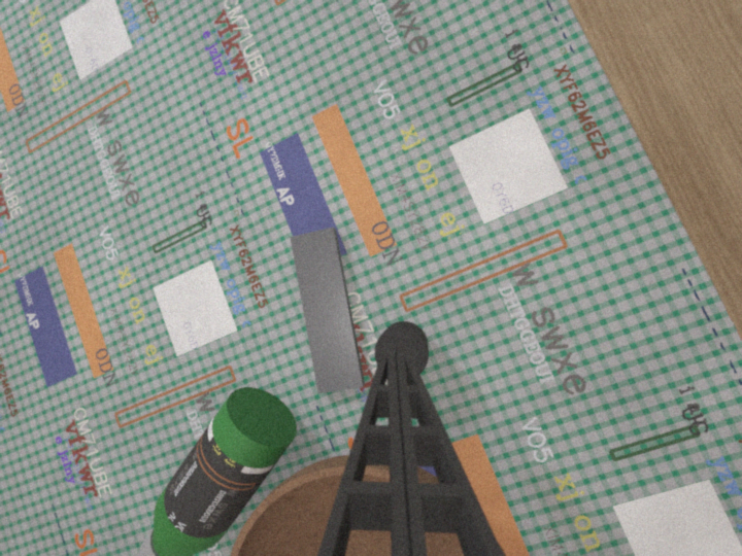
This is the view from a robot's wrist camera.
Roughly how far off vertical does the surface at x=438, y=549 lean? 59°
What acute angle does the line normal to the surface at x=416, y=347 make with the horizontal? 90°
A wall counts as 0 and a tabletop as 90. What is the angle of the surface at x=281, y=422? 0°
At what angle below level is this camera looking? 80°
